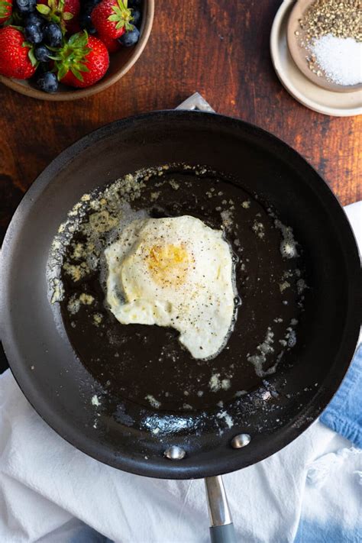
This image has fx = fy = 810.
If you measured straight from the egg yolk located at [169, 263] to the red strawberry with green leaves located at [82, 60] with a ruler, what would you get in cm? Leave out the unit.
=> 17.1
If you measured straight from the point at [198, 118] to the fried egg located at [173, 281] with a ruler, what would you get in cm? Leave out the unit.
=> 13.0
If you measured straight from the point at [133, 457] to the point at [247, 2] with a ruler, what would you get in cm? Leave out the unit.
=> 37.7
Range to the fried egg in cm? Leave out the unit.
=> 64.9
